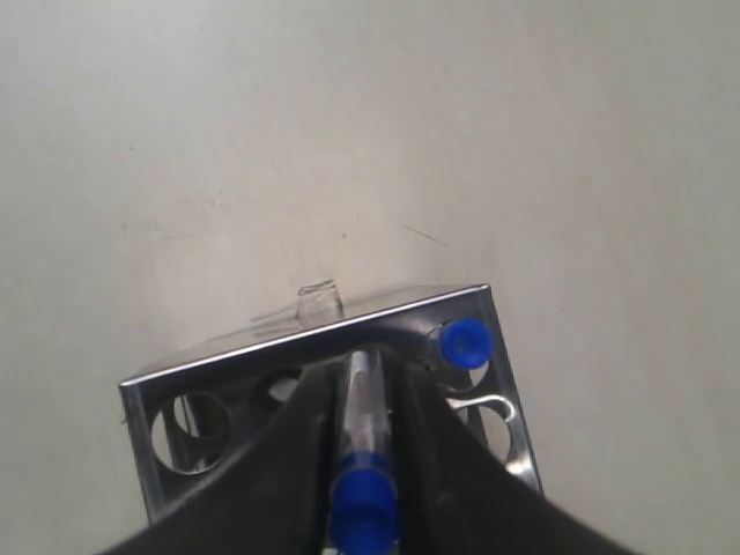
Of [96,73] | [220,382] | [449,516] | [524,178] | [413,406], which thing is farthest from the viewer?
[524,178]

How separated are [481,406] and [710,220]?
0.632 feet

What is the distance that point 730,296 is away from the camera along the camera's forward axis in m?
0.29

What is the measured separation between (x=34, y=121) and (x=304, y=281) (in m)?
0.13

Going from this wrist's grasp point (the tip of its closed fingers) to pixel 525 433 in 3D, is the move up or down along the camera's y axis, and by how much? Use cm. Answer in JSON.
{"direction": "down", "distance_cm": 2.3}

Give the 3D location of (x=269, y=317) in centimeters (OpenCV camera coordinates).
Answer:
(-4.3, 2.8, 24.7)

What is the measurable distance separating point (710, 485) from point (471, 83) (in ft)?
0.74

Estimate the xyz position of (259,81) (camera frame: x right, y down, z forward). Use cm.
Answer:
(-4.9, -7.8, 25.7)

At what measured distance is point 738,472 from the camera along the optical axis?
0.28 meters

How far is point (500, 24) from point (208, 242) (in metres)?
0.17

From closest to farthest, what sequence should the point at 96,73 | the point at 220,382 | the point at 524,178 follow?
the point at 220,382, the point at 96,73, the point at 524,178

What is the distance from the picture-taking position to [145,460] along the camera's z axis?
0.15m

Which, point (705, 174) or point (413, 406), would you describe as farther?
point (705, 174)

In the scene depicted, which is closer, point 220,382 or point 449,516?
point 449,516

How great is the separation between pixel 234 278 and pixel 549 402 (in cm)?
15.6

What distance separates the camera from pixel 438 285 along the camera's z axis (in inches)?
10.36

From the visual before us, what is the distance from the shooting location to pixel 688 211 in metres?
0.29

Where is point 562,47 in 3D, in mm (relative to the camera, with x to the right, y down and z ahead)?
(97, -103, 286)

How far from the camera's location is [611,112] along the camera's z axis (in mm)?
288

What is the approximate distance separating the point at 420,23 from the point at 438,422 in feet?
0.75

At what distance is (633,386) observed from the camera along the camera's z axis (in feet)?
0.90

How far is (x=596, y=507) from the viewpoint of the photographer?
0.27 m

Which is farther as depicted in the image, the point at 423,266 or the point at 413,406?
the point at 423,266

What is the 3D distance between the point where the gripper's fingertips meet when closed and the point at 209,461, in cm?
6.5

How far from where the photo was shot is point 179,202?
24.6cm

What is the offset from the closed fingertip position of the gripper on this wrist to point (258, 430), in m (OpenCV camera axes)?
(-0.030, 0.018, 0.040)

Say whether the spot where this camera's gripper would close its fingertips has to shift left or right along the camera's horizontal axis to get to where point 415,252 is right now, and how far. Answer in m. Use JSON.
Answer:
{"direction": "right", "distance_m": 0.022}
